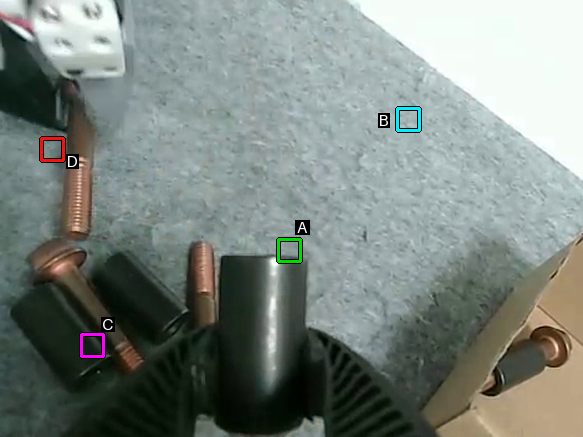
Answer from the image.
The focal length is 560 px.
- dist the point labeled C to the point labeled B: 264mm.
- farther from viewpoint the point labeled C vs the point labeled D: The point labeled D.
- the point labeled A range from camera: 254mm.
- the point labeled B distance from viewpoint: 372mm.
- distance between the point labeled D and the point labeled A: 109mm.
